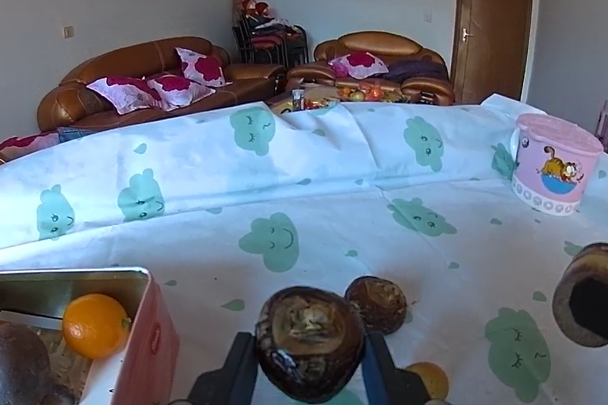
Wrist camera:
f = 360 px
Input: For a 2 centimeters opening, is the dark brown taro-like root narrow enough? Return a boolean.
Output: False
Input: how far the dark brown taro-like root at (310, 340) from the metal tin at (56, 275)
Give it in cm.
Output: 15.7 centimeters.
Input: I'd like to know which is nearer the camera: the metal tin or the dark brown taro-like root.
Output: The dark brown taro-like root.
